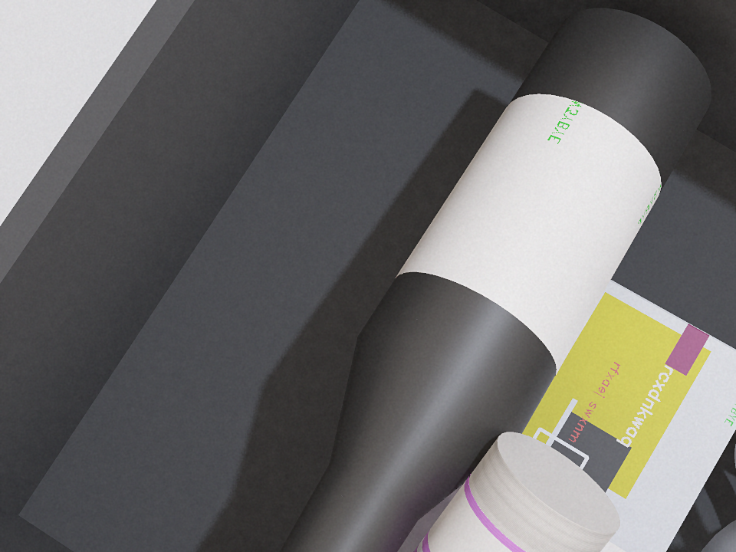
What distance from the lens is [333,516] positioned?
1.108 ft

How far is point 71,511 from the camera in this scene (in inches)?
18.25

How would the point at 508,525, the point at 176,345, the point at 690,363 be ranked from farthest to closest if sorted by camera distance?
the point at 176,345 → the point at 690,363 → the point at 508,525

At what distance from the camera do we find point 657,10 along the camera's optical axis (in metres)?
0.42

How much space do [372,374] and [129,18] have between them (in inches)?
9.11

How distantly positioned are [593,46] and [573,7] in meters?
0.07

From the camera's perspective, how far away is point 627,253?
480 millimetres

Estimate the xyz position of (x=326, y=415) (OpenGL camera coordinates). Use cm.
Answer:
(-1.7, -5.6, -47.0)

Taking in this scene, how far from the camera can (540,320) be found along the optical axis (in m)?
0.35

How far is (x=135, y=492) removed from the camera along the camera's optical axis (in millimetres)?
465

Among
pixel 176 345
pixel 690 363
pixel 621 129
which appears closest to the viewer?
pixel 621 129

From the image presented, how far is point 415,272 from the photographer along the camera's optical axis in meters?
0.36

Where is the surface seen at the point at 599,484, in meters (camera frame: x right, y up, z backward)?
(0.079, -0.071, -0.397)

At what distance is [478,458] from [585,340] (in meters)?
0.08

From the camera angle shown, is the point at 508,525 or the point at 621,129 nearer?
the point at 508,525

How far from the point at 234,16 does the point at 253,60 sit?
45 mm

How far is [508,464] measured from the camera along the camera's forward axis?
0.33m

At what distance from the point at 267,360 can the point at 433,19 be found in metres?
0.16

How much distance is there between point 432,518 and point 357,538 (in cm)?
7.1

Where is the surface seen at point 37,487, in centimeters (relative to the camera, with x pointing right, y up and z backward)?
(-13.2, -8.5, -46.5)

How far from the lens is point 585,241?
362mm

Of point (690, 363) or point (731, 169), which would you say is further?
point (731, 169)

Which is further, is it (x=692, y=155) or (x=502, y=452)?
(x=692, y=155)
